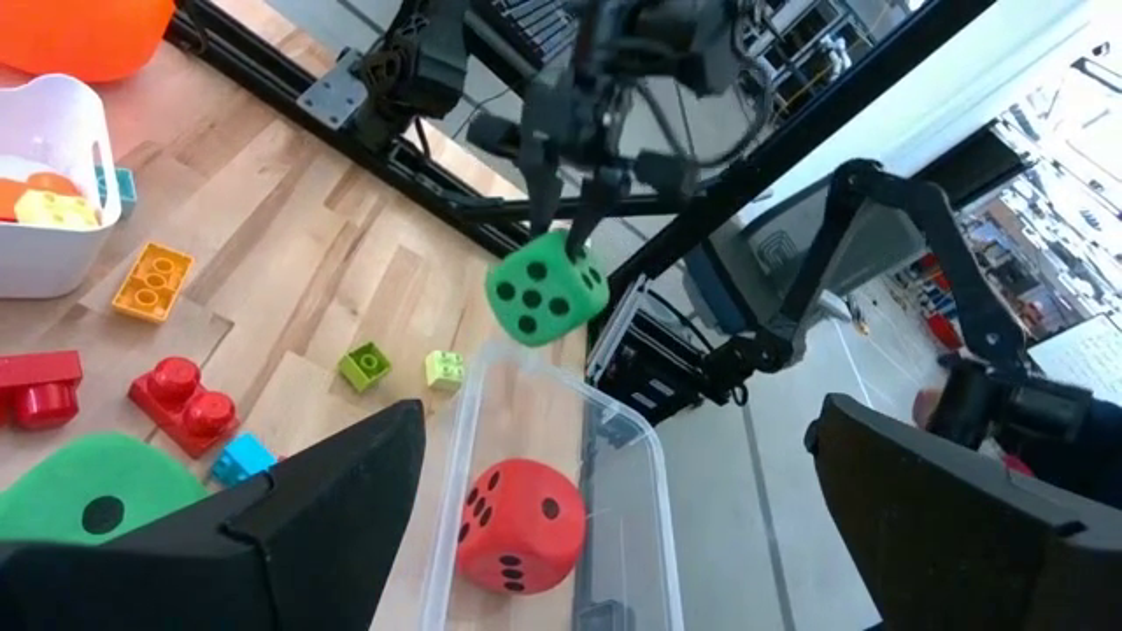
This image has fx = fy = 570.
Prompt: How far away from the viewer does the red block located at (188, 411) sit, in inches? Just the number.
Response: 14.3

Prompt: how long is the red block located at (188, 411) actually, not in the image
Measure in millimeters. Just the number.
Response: 62

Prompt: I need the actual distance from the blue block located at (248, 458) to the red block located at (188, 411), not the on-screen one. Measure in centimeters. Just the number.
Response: 4.8

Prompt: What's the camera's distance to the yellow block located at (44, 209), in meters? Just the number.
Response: 0.346

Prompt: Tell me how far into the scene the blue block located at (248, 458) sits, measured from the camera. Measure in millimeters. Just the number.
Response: 370

